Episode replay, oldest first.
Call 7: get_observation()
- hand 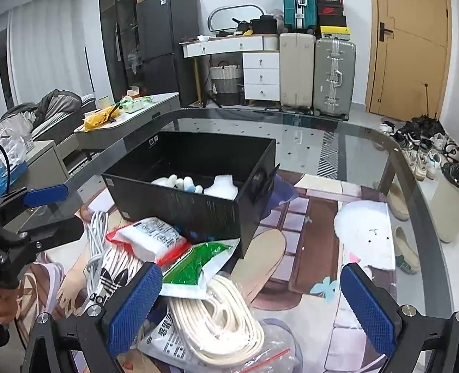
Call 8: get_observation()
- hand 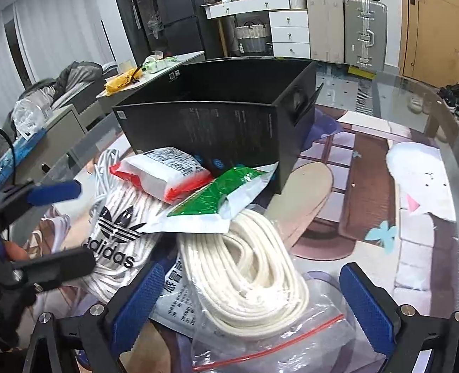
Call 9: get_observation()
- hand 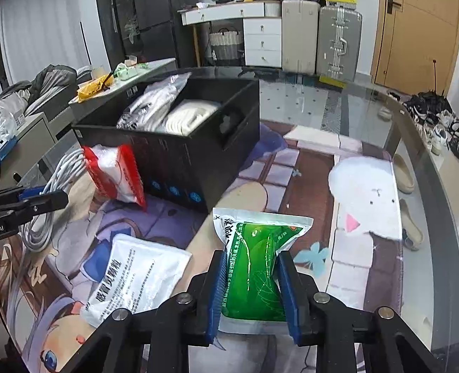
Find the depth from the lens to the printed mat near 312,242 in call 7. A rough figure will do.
0.21 meters

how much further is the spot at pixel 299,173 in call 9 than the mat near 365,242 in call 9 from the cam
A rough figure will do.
0.06 meters

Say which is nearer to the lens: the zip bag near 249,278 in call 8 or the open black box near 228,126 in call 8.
the zip bag

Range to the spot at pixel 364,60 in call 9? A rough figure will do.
1.64 meters

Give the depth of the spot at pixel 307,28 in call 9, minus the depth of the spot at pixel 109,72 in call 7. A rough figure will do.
-1.10 meters

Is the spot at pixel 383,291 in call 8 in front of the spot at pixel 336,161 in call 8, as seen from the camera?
yes

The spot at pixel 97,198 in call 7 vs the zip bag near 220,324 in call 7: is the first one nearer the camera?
no

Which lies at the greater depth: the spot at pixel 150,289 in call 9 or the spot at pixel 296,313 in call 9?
the spot at pixel 150,289 in call 9

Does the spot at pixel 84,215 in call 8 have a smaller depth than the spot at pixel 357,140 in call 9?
yes

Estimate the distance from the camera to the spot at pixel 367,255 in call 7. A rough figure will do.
0.18 meters

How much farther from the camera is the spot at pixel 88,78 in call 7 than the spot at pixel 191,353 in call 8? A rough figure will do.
2.50 meters

